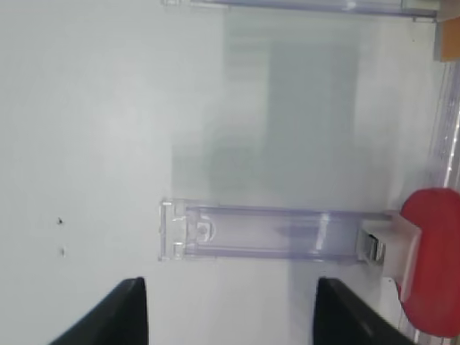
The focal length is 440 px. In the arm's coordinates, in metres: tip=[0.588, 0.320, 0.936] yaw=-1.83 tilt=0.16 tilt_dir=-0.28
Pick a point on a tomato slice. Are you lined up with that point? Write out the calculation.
Tomato slice: at (441, 263)
Going straight down, the gripper lands at: (226, 186)
Gap right in the picture ≈ 0.107 m
Gap up in the picture ≈ -0.028 m
Picture right, in the arm's axes = (cos(yaw), sin(yaw)) = (cos(-1.83), sin(-1.83)) = (-0.256, -0.967)
Picture up, in the arm's axes = (-sin(yaw), cos(yaw)) = (0.967, -0.256)
Move = gap right * picture right + gap up * picture up = 0.107 * (-0.256, -0.967) + (-0.028) * (0.967, -0.256) = (-0.054, -0.096) m
Goal = tip + move = (0.588, 0.320) + (-0.054, -0.096) = (0.534, 0.224) m
Distance to move = sqrt((-0.054)^2 + (-0.096)^2) = 0.110 m
Lined up (within 0.02 m)? 0.110 >= 0.02, so no
